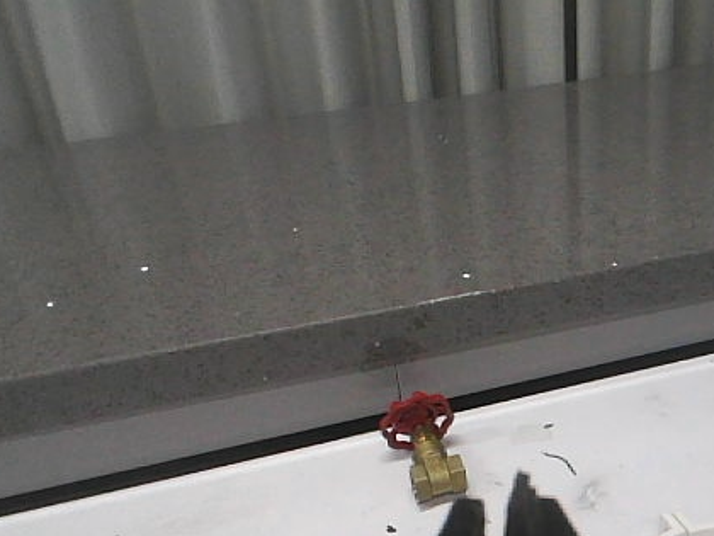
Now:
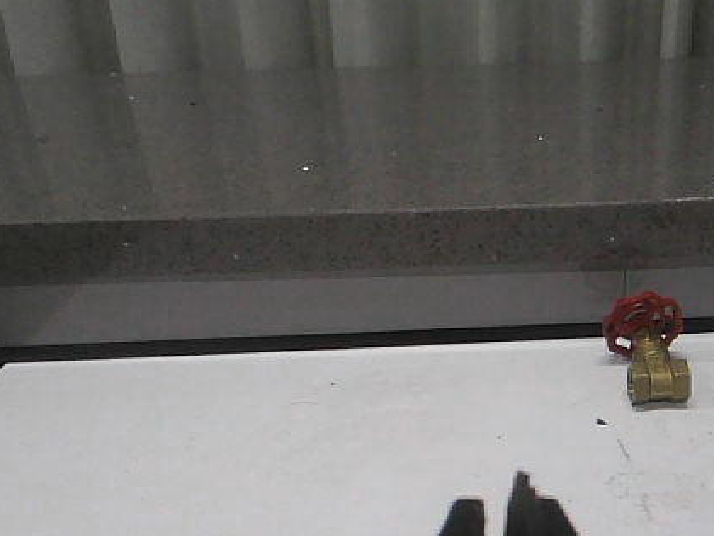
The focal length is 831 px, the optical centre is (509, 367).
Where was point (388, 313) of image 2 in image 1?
[165, 446]
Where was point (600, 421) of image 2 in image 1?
[390, 528]
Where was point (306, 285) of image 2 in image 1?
[72, 435]
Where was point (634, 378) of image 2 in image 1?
[416, 482]
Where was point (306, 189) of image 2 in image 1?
[55, 335]
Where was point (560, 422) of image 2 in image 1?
out of view
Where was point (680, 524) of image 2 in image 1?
out of view
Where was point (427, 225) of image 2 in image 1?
[191, 360]
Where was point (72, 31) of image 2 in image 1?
out of view
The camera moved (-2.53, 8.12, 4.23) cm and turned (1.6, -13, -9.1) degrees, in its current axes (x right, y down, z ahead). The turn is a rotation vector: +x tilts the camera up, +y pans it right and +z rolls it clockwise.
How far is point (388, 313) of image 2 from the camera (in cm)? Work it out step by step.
Same point in image 1: (165, 446)
Lens distortion: small
Corrected for the turn = (165, 446) rotated by (-1.6, 13, 9.1) degrees = (360, 426)
Shift in y = 426 − 313 = 113 px
Pixels from centre = 426 − 367 = 59 px
Depth = (focal length × move down − pixels from centre × move ahead) / shift = (831 × 8.12 − 59 × 4.23) / 113 = (6747.72 − 249.57) / 113 = 6498.15 / 113 = 57.5 cm
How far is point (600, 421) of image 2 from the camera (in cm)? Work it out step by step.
Same point in image 1: (390, 528)
Lens distortion: small
Corrected for the turn = (390, 528) rotated by (-1.6, 13, 9.1) degrees = (553, 545)
Shift in y = 545 − 421 = 124 px
Pixels from centre = 545 − 367 = 178 px
Depth = (focal length × move down − pixels from centre × move ahead) / shift = (831 × 8.12 − 178 × 4.23) / 124 = (6747.72 − 752.94) / 124 = 5994.78 / 124 = 48.3 cm
